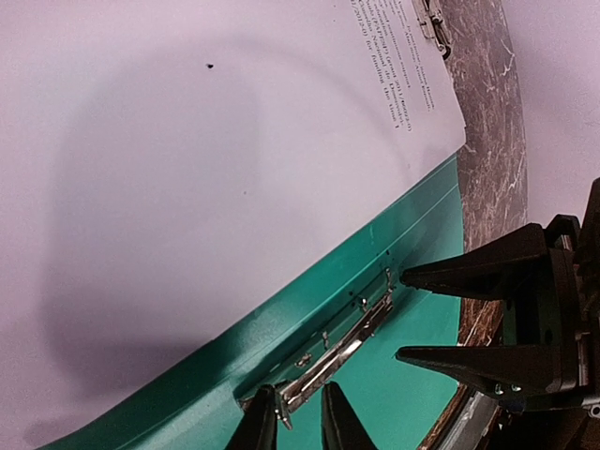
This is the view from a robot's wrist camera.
Q1. Looking at this frame, how far are the fingertips from the metal clip at pixel <438, 35> in centimetres? A rough figure will do. Leave out the unit.
A1. 22

